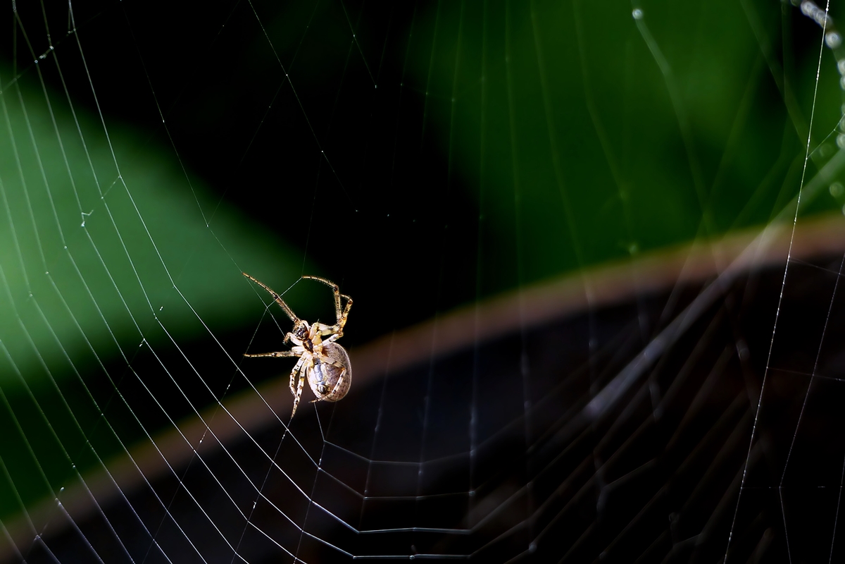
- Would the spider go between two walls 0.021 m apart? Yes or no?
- Yes
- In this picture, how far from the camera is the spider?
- Approximately 0.08 m
